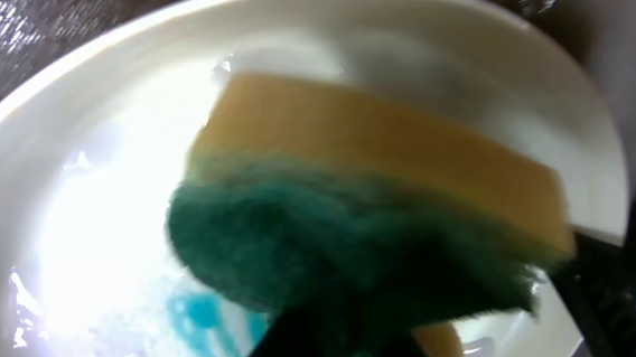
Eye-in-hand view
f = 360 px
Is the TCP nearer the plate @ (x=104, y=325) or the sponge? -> sponge
